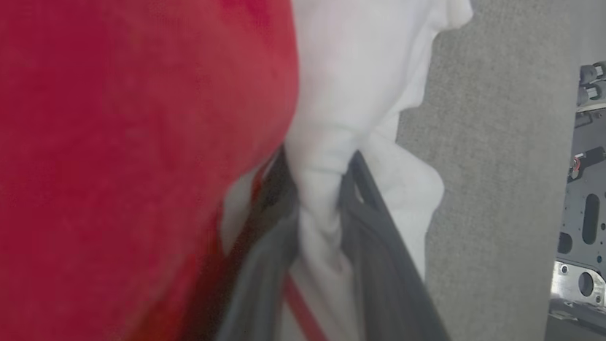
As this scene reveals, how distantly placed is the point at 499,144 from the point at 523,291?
0.057 meters

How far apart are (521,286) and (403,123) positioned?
7.8cm

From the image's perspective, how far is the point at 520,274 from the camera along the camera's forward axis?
131mm

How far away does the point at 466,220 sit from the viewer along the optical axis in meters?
0.121

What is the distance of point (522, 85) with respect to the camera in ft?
0.422

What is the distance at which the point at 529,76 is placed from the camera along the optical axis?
130mm

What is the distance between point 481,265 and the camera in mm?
124

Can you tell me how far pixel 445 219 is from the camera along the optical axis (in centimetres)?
11.9

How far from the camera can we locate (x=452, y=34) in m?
0.118

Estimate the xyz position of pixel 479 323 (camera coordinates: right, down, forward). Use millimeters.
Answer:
(62, 54, 125)

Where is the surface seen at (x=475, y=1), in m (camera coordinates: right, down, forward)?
(0.062, -0.061, 0.119)

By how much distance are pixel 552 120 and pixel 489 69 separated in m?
0.040

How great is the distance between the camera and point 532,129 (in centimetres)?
13.1

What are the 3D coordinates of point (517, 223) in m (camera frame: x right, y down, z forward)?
(0.080, 0.020, 0.129)

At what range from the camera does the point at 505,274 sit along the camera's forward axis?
12.8 cm

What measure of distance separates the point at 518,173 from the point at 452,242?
0.040 meters

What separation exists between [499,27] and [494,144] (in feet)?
0.146
